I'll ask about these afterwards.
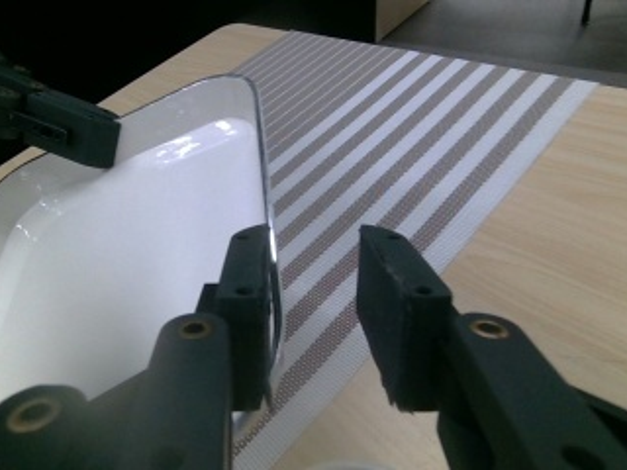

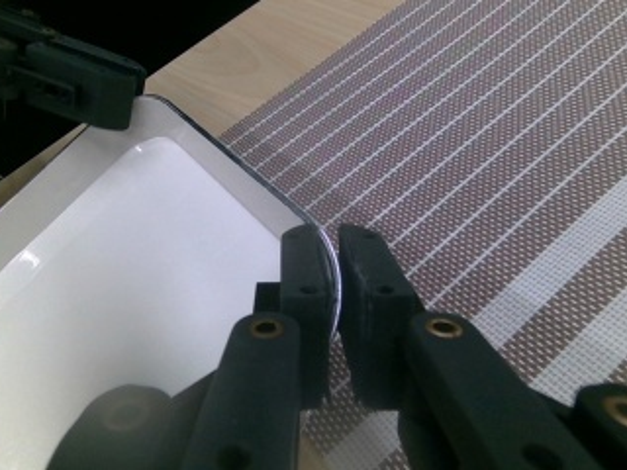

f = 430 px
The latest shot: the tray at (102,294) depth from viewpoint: 0.170 m
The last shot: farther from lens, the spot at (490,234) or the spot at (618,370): the spot at (490,234)
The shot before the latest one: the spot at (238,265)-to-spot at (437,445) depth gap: 0.088 m
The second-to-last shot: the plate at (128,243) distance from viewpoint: 0.176 m
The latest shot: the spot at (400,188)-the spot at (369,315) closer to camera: the spot at (369,315)
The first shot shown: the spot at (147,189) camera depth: 0.187 m
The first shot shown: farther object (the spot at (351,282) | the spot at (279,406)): the spot at (351,282)
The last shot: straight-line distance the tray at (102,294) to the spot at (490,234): 0.150 m
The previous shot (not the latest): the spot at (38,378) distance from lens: 0.156 m
